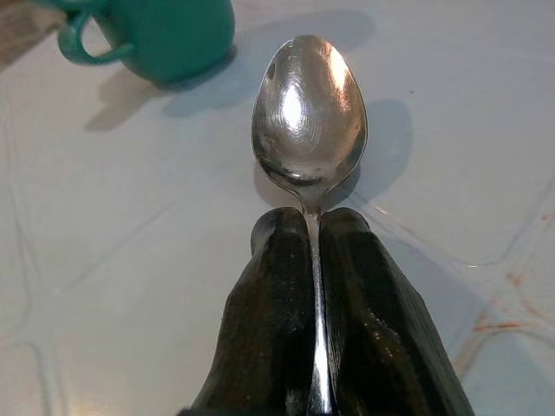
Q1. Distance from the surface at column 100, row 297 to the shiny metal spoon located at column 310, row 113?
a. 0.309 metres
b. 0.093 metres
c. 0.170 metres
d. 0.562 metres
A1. b

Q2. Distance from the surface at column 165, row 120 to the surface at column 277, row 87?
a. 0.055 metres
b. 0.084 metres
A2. b

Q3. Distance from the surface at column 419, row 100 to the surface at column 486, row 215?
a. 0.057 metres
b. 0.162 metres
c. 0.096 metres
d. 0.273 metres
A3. a

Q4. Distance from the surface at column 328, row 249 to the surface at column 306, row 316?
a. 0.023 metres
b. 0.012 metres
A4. a

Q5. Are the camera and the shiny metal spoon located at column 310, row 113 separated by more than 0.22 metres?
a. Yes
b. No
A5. b

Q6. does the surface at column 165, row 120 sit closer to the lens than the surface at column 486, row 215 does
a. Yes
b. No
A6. b

